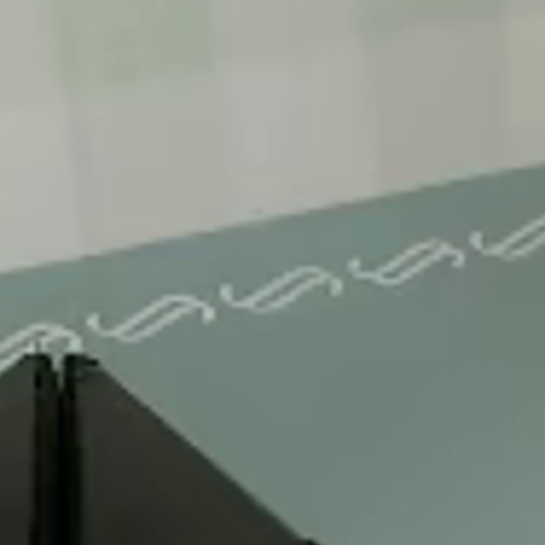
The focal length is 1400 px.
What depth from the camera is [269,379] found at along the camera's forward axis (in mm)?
355

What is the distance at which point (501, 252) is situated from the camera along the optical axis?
0.371 meters

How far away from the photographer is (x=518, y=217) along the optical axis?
1.215ft

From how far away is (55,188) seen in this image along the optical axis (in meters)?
0.323

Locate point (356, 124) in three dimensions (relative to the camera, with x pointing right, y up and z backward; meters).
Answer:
(0.021, 0.036, -0.348)

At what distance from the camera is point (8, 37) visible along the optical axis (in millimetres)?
311

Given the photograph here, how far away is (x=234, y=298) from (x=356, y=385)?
4.2cm

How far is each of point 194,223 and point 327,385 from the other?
0.186 ft

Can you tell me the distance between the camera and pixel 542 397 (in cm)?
38.5

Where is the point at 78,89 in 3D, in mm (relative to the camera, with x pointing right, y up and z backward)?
(-45, 42, -320)

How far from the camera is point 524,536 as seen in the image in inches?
15.44

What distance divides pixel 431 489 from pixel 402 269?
0.200ft

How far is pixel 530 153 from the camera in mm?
367

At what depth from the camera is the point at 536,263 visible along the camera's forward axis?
37.5cm

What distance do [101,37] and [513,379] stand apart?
0.145 meters

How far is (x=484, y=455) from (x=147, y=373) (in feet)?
0.318

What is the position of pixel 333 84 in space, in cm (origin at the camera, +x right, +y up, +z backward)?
(1.5, 4.6, -34.3)
